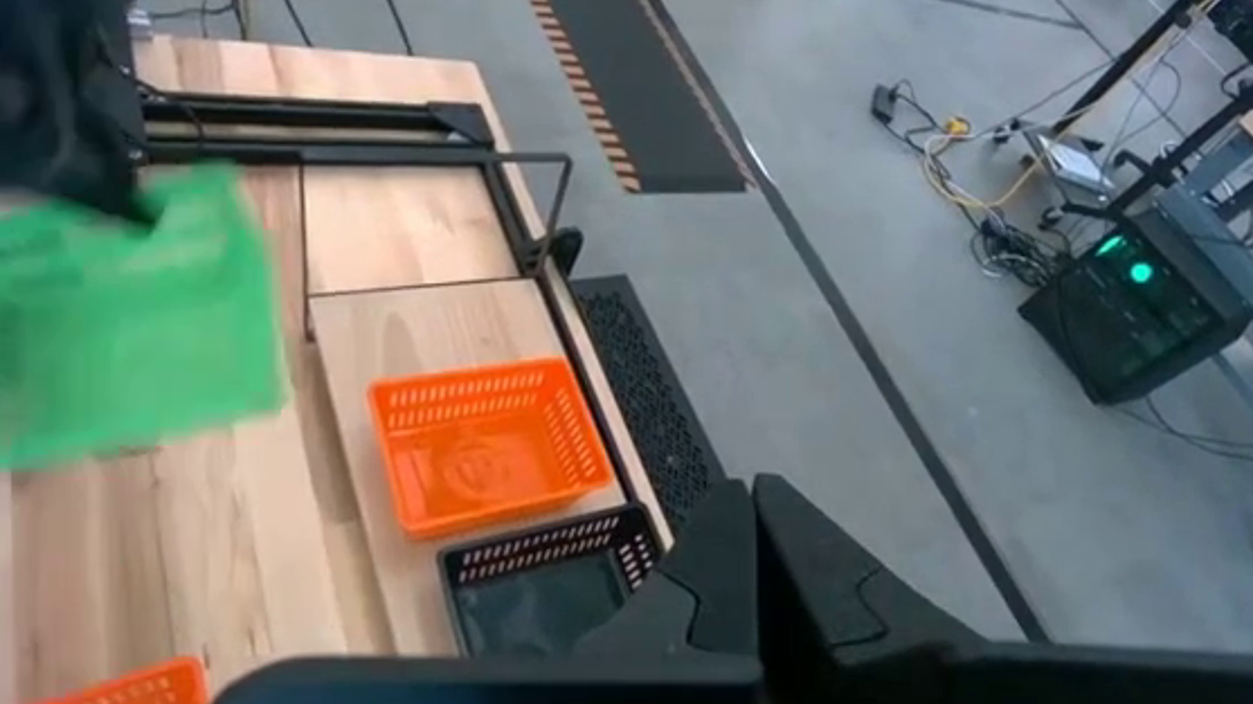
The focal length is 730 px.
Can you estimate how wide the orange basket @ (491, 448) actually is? 15.7 cm, roughly.
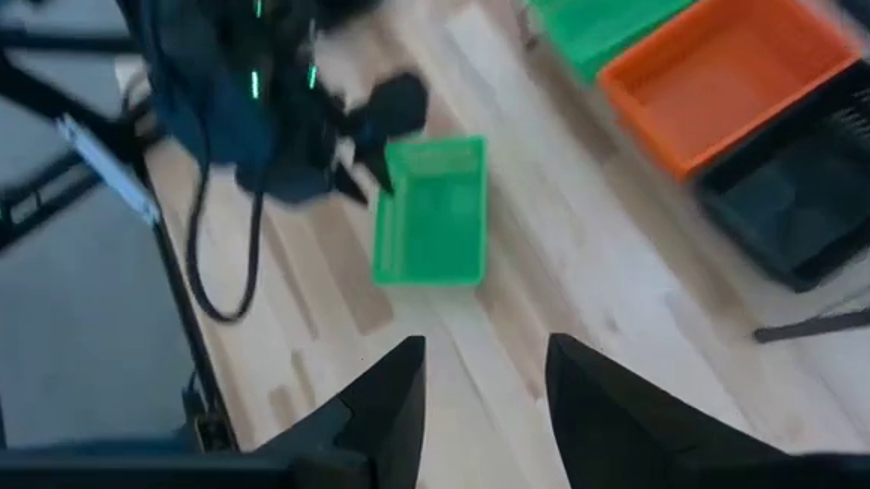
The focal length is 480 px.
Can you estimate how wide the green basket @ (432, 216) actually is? 11.7 cm, roughly.
